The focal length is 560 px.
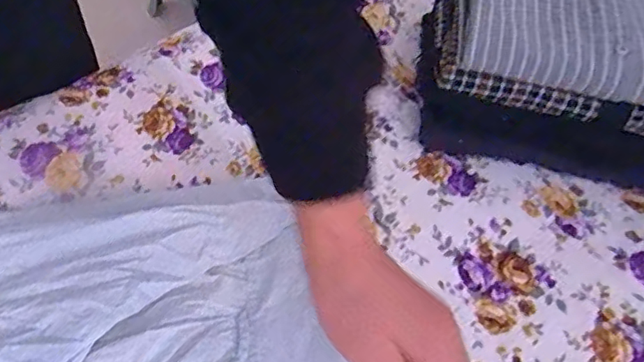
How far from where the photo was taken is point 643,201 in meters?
0.568

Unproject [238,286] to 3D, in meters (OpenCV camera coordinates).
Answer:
(-0.071, 0.089, 0.465)

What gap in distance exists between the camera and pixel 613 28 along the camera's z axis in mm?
518

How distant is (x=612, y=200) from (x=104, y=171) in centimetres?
47.6

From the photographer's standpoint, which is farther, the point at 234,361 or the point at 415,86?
the point at 415,86

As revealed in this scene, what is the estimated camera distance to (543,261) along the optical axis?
50.7cm

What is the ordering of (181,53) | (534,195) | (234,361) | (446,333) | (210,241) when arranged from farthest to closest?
(181,53) > (534,195) > (210,241) > (234,361) > (446,333)

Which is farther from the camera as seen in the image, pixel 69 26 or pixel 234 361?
pixel 69 26

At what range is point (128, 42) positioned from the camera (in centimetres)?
131.0

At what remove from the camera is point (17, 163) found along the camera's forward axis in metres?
0.488

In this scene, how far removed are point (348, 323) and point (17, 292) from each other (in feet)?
0.902

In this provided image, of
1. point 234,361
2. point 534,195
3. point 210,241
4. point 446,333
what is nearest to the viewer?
point 446,333

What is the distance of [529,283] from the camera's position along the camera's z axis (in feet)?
1.623

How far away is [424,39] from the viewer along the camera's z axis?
2.147 feet

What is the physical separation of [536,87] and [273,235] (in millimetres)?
263

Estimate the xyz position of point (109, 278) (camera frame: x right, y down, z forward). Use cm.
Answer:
(-16.9, 7.8, 42.6)

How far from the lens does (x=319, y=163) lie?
340mm

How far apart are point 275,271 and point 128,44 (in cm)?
103.4

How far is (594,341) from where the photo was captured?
47.6 cm

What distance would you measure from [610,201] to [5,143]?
0.572m

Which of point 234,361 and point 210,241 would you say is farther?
point 210,241

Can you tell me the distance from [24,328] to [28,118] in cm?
21.8

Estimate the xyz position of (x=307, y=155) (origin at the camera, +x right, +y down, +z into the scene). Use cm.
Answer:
(-1.0, -1.6, 34.1)
